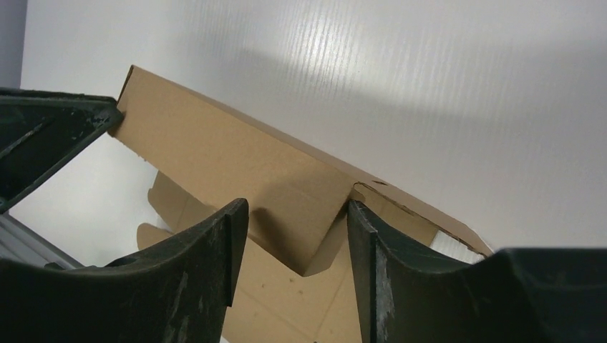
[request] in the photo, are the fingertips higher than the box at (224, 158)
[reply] no
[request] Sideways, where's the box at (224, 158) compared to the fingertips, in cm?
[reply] left by 3.8 cm
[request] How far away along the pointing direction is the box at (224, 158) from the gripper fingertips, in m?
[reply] ~0.026 m
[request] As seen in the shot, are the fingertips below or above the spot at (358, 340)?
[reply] above
